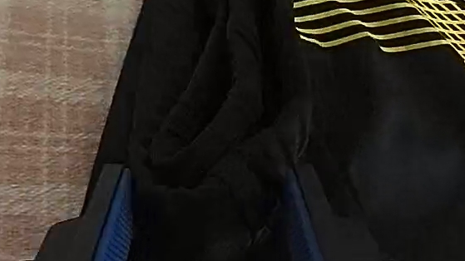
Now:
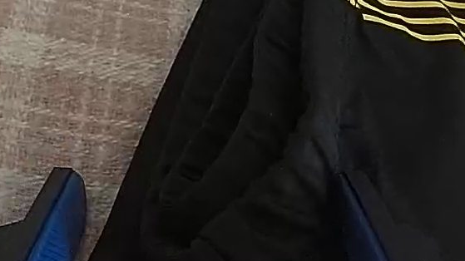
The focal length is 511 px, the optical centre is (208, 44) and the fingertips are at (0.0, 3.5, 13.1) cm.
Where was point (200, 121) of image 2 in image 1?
[160, 124]
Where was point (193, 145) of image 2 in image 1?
[157, 142]
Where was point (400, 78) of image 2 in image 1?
[318, 80]
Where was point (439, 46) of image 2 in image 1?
[349, 47]
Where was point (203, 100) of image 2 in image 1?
[159, 108]
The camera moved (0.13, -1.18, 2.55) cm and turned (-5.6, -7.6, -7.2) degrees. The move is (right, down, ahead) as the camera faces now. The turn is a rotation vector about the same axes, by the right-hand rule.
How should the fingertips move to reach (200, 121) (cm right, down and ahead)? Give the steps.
Match in image 1: (160, 124)
Lens distortion: small
Corrected for the turn = (160, 124) rotated by (5.6, 7.6, 7.2) degrees = (222, 71)
Disparity in y = 71 - 121 = -50 px
Pixels from centre = 71 - 44 = 27 px
Depth = (focal length × move down - pixels from centre × move ahead) / disparity = (511 × (-1.18) - 27 × 2.55) / (-50) = (-602.98 - 68.85) / (-50) = -671.83 / (-50) = 13.4 cm
Right of the camera = (x - centre x) × depth / focal length = (200 - 208) × 13.4 / 511 = -0.2 cm
Down from the camera = (y - centre y) × depth / focal length = (121 - 44) × 13.4 / 511 = 2.0 cm
From the fingertips = (right, down, depth) - fingertips = (-0.2, 2.0, 13.4) - (0.0, 3.5, 13.1) = (-0.2, -1.5, 0.3) cm
Between the fingers? maybe
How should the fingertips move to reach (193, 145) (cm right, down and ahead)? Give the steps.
Match in image 1: (157, 142)
Lens distortion: small
Corrected for the turn = (157, 142) rotated by (5.6, 7.6, 7.2) degrees = (217, 88)
Disparity in y = 88 - 145 = -57 px
Pixels from centre = 88 - 44 = 44 px
Depth = (focal length × move down - pixels from centre × move ahead) / disparity = (511 × (-1.18) - 44 × 2.55) / (-57) = (-602.98 - 112.2) / (-57) = -715.18 / (-57) = 12.5 cm
Right of the camera = (x - centre x) × depth / focal length = (193 - 208) × 12.5 / 511 = -0.4 cm
Down from the camera = (y - centre y) × depth / focal length = (145 - 44) × 12.5 / 511 = 2.5 cm
From the fingertips = (right, down, depth) - fingertips = (-0.4, 2.5, 12.5) - (0.0, 3.5, 13.1) = (-0.4, -1.0, -0.6) cm
Between the fingers? maybe
